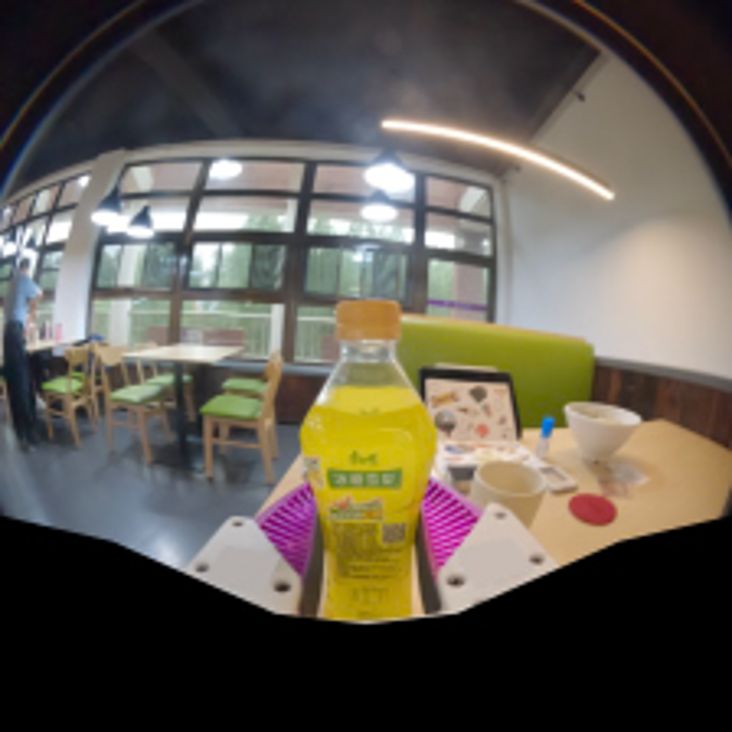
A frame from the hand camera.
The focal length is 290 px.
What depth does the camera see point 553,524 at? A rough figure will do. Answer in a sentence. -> It's 25 cm away.
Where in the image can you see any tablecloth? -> I don't see the tablecloth anywhere in the frame.
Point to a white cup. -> 602,432
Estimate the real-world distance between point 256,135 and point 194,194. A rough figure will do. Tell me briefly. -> Estimated: 101 cm.
